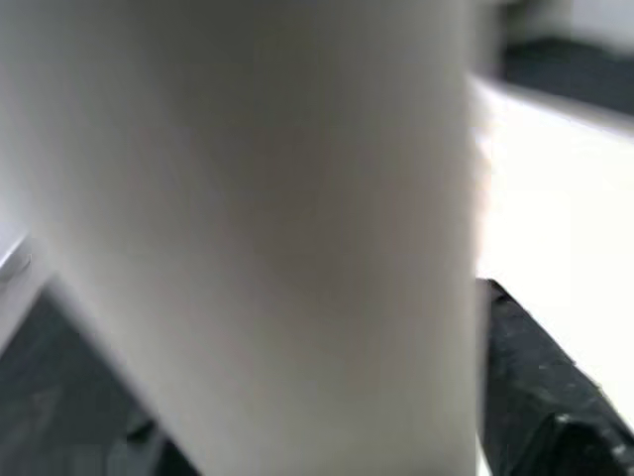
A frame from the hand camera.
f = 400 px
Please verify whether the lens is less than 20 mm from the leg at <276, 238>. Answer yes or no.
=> no
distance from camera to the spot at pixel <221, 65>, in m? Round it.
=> around 0.04 m
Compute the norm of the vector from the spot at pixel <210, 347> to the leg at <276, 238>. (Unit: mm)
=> around 17 mm
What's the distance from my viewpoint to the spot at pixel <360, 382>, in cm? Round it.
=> around 6 cm
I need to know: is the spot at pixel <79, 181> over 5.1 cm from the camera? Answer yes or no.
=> no
